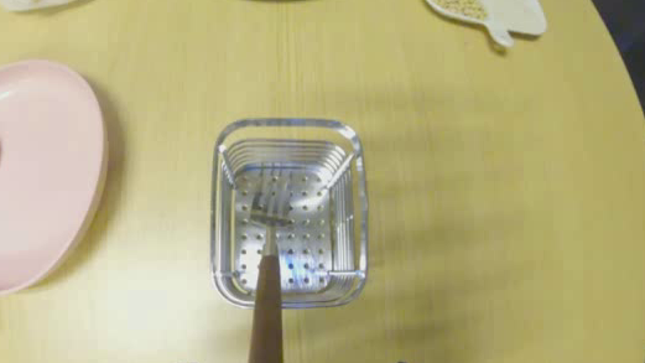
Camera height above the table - 12.0 inches
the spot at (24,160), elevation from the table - 0.8 inches
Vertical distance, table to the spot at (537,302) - 0.0 inches
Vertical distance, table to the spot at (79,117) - 0.9 inches
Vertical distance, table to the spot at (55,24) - 0.9 inches
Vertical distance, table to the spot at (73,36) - 0.7 inches
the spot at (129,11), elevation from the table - 0.6 inches
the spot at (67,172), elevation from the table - 0.7 inches
